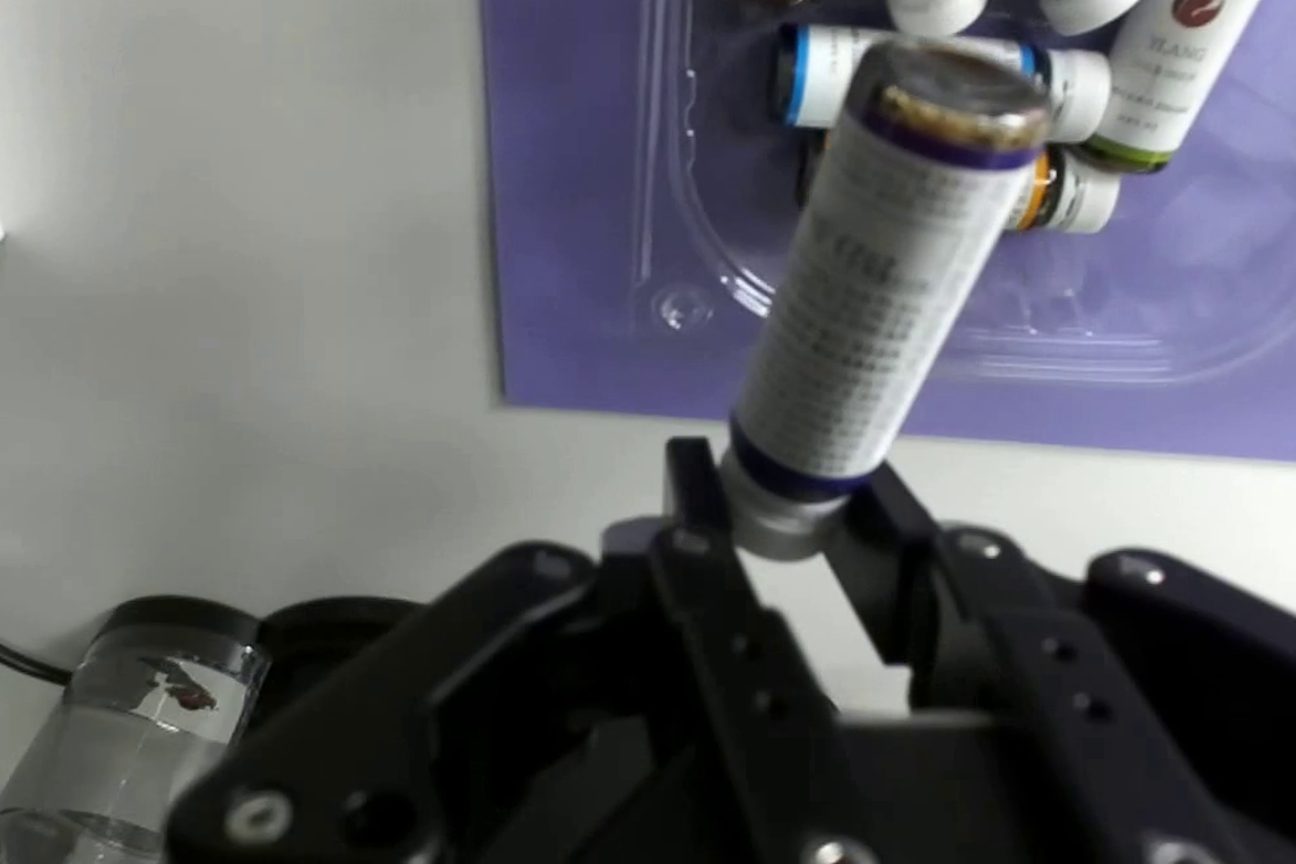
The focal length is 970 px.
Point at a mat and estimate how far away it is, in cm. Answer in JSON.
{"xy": [573, 245], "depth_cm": 29.3}
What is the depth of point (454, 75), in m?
0.264
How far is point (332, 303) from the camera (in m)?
0.315
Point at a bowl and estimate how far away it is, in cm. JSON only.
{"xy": [1179, 293], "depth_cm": 28.3}
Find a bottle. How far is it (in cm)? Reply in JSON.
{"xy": [876, 313], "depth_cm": 12.7}
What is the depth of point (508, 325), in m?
0.313
